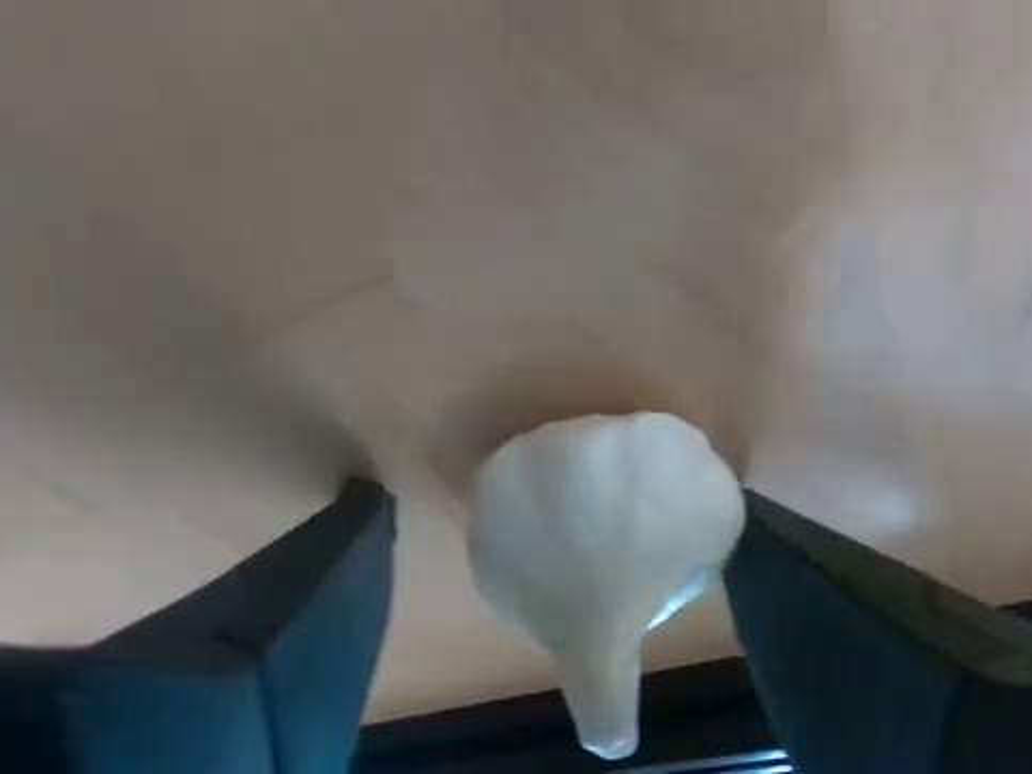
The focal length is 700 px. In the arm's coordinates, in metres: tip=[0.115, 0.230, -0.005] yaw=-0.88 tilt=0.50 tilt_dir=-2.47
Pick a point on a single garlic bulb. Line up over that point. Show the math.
Single garlic bulb: pixel (609, 536)
Where the gripper would land: (566, 509)
Offset right in the picture ≈ 0.003 m
Offset up in the picture ≈ 0.021 m (measured parallel to the ground, though from here the point appears below the landing spot)
Picture right, in the arm's axes = (cos(yaw), sin(yaw)) = (cos(-0.88), sin(-0.88)) = (0.637, -0.771)
Picture up, in the arm's axes = (-sin(yaw), cos(yaw)) = (0.771, 0.637)
Move = offset right × picture right + offset up × picture up = 0.003 × (0.637, -0.771) + 0.021 × (0.771, 0.637) = (0.018, 0.011) m
New position = tip + move = (0.115, 0.230) + (0.018, 0.011) = (0.133, 0.241) m
Length of the move = √(0.018² + 0.011²) = 0.021 m
Already lined up (within 0.02 m)? 0.021 ≥ 0.02, so no
